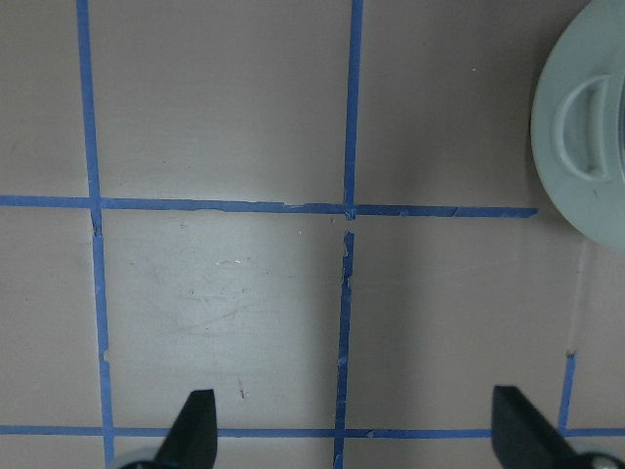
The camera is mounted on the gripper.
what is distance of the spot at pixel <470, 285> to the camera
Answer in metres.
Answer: Close to 0.450 m.
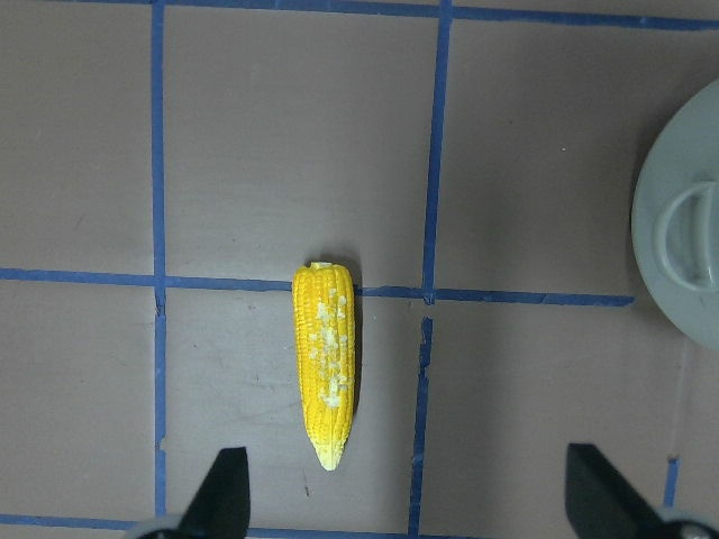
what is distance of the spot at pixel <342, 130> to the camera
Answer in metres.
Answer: Close to 0.442 m.
